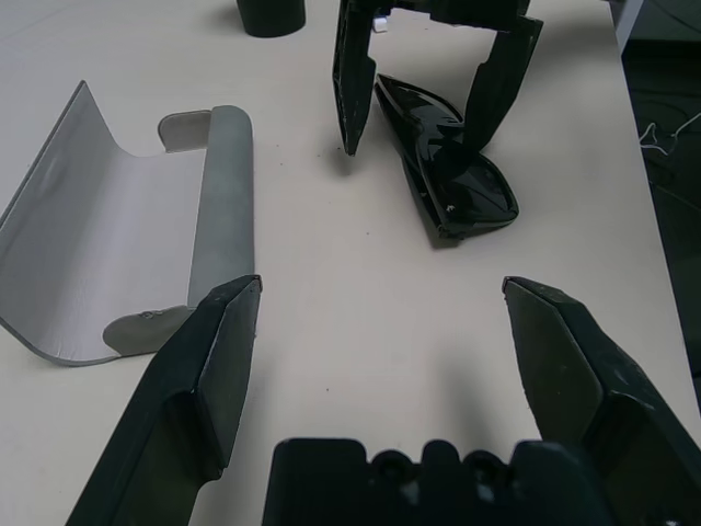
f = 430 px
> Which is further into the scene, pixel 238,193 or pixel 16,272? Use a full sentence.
From the camera's viewpoint, the farther of pixel 238,193 and pixel 16,272 is pixel 238,193.
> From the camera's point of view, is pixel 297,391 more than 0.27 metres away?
no
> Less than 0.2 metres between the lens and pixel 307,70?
no
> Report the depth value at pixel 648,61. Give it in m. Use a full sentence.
Pixel 648,61 appears at a camera distance of 1.909 metres.
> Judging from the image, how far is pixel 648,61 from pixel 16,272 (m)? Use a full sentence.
The actual distance between pixel 648,61 and pixel 16,272 is close to 2.449 metres.
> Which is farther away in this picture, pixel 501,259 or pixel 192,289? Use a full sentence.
In terms of distance to the camera, between pixel 501,259 and pixel 192,289 the larger belongs to pixel 501,259.
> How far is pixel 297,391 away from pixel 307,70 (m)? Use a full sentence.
Going straight from pixel 297,391 to pixel 307,70 covers 0.272 metres.
